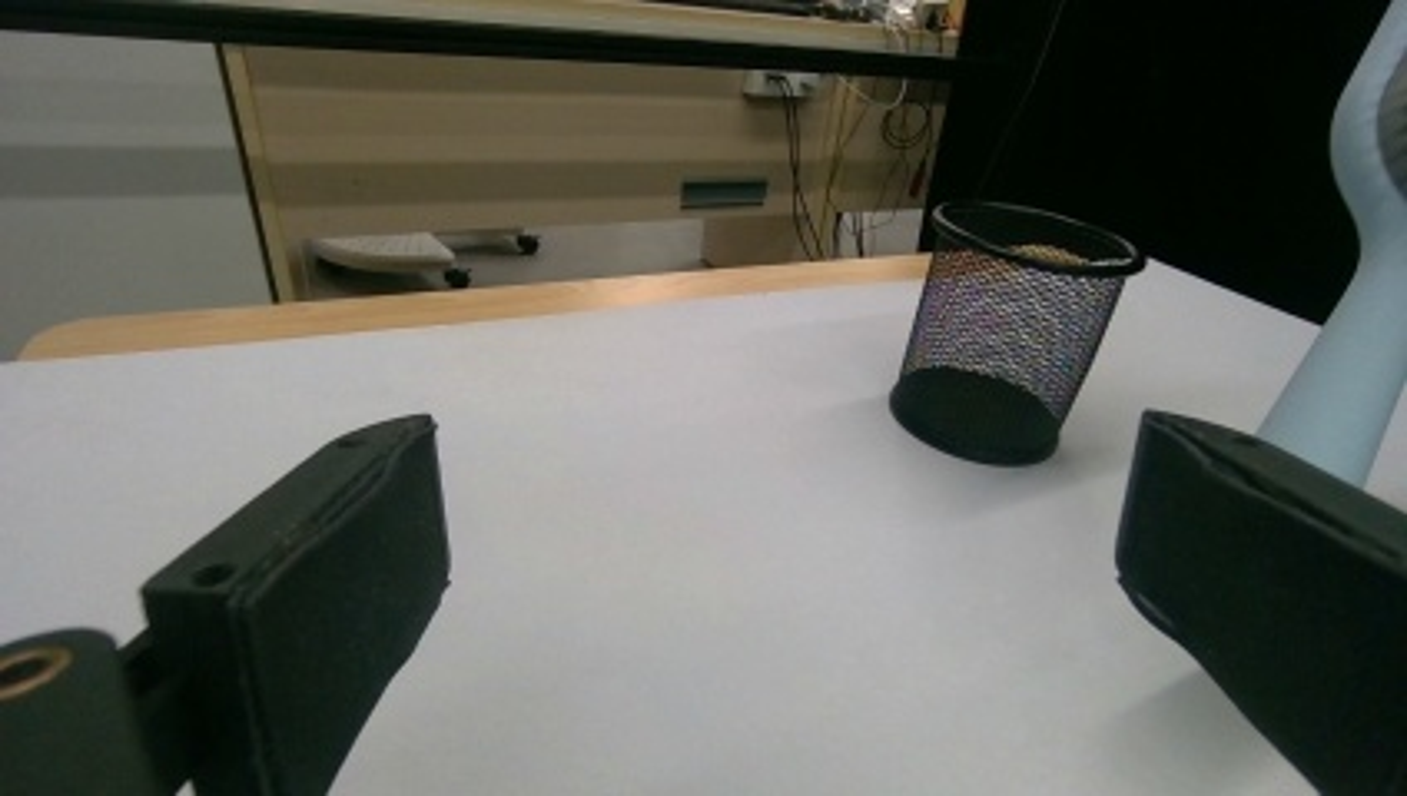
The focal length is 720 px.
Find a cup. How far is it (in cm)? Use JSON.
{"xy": [1027, 273], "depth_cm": 28.4}
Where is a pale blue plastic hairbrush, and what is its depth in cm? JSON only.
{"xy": [1332, 412], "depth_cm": 17.6}
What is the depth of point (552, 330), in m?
0.394
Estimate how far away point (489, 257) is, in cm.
208.2
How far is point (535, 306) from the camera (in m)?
0.461
